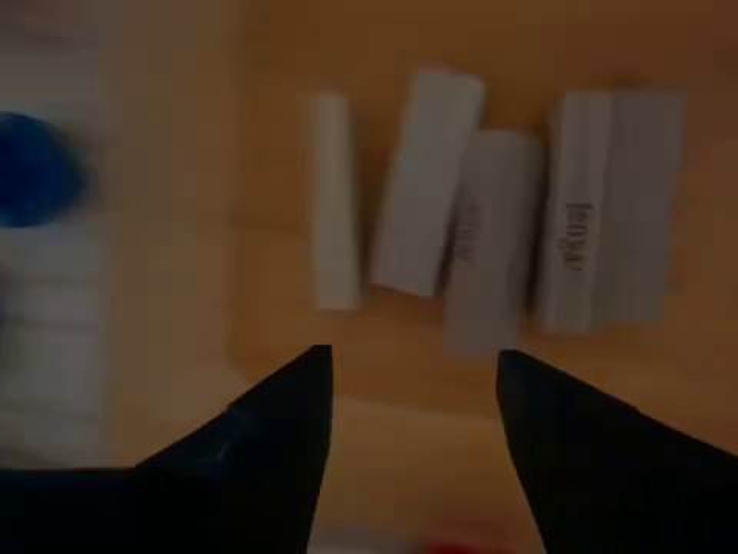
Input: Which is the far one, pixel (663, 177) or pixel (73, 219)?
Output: It would be pixel (73, 219).
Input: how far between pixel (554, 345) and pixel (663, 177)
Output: Estimated: 6.9cm.
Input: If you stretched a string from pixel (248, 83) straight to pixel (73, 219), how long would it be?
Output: That's roughly 9.6cm.
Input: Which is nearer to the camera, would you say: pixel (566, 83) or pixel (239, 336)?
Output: Pixel (566, 83), it seems.
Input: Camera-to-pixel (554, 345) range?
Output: That's 18.7cm.
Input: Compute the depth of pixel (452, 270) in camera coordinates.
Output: Pixel (452, 270) sits about 17.3cm away.
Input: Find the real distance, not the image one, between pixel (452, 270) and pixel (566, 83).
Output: That's roughly 7.7cm.
